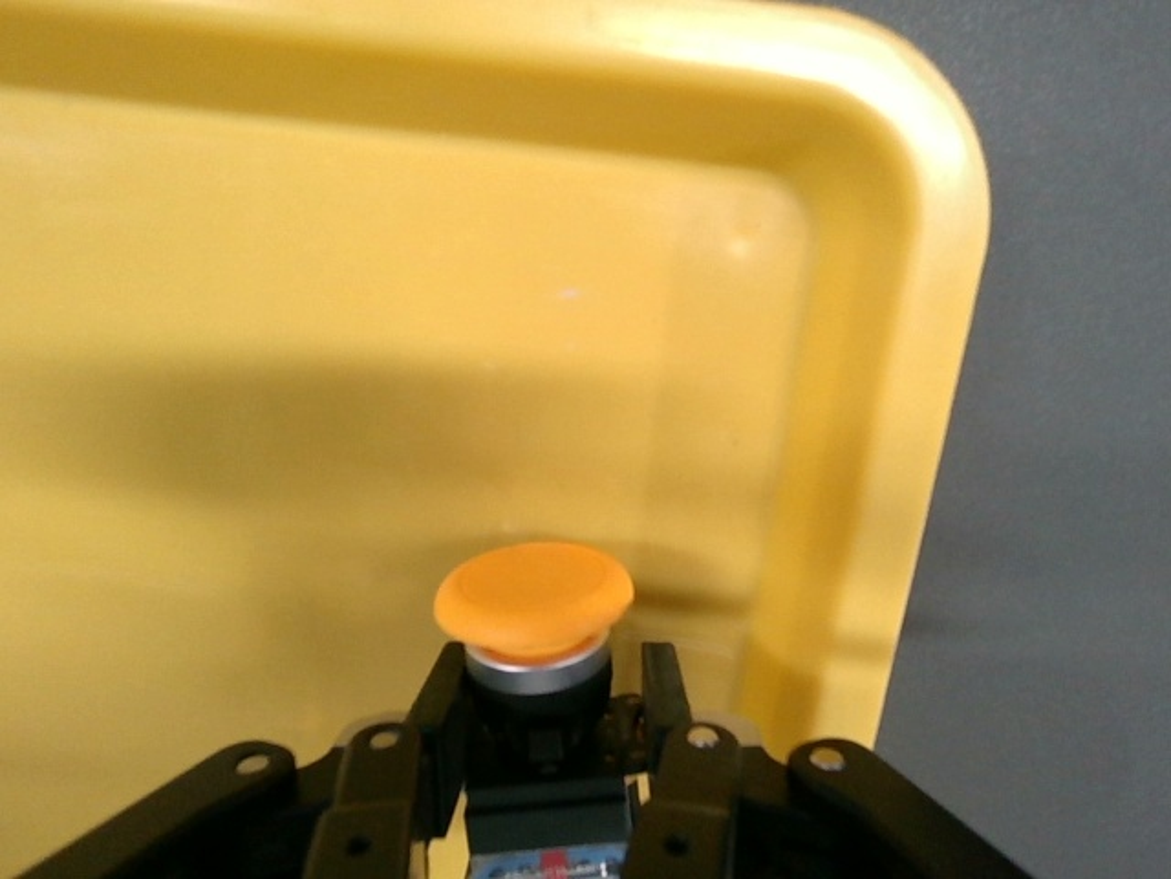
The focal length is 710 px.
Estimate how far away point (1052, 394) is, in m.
0.167
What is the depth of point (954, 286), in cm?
13.4
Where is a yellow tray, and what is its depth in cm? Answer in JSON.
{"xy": [385, 292], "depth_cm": 15.9}
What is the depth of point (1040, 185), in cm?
15.6
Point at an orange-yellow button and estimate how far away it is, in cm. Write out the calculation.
Position in the image: (526, 603)
Opposite edges: (434, 603), (630, 603)
Apparent size = 630 − 434 = 196 px
Physical size ≈ 3.7 cm
Depth = focal length × physical size / apparent size = 710 × 3.7 / 196 = 13.4 cm
